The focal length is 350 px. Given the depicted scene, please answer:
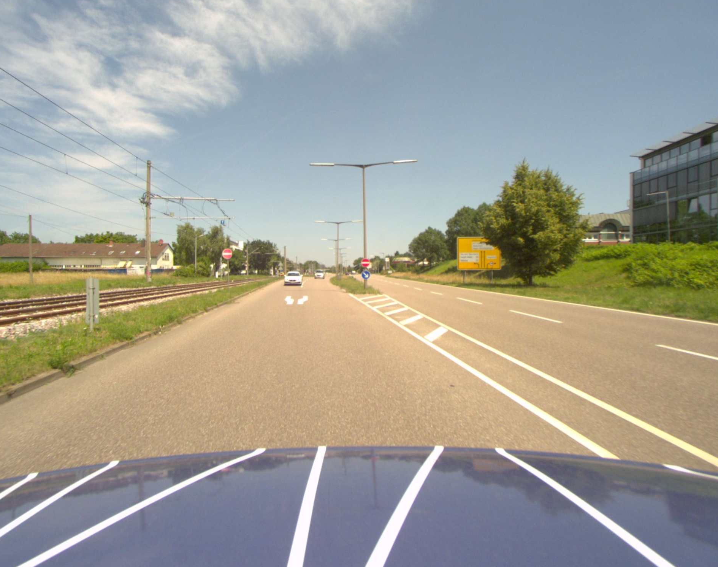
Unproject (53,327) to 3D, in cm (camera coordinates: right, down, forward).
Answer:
(-781, 111, 801)

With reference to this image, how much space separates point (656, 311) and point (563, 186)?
18822mm

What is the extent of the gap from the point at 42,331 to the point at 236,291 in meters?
15.6

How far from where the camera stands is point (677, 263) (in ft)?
85.1

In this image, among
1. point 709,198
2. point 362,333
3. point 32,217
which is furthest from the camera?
point 709,198

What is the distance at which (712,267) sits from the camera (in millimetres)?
23592

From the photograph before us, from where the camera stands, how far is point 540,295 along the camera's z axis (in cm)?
2022

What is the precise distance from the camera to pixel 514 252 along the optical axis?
94.6 ft

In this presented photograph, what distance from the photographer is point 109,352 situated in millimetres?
6451

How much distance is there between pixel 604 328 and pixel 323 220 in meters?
42.9

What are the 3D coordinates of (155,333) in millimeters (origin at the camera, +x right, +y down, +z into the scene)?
(-5354, 1289, 8520)

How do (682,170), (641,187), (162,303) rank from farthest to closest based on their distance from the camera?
(641,187)
(682,170)
(162,303)

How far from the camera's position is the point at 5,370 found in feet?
15.7

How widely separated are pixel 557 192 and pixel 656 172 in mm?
27340

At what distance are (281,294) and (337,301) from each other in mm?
6401

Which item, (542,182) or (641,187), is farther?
(641,187)

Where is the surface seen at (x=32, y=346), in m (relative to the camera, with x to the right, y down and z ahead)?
(-6.47, 1.24, 6.19)

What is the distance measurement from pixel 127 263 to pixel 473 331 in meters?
69.8

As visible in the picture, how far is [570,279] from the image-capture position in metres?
33.5

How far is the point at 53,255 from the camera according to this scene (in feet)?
191

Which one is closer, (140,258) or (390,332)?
(390,332)

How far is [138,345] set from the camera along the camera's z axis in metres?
7.35

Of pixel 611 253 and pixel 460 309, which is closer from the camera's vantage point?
pixel 460 309
